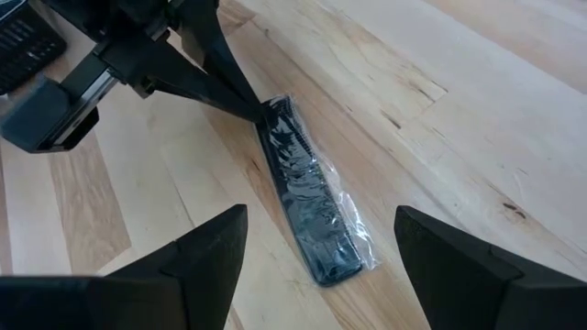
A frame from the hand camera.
The z-distance from the camera to the spot at pixel column 146, row 190 is 21.2 cm.
The distance from the camera to the spot at pixel column 158, row 246 minus the distance to the spot at pixel column 437, row 212 comes out to 3.7 cm.
The spot at pixel column 300, row 265 is at a depth of 16.2 cm.
Between the spot at pixel column 306, row 305 and the spot at pixel column 457, row 138, the distance is 12.3 cm.
The actual distance between the spot at pixel column 437, row 212 and the spot at pixel column 340, row 200 is close to 5.1 cm.
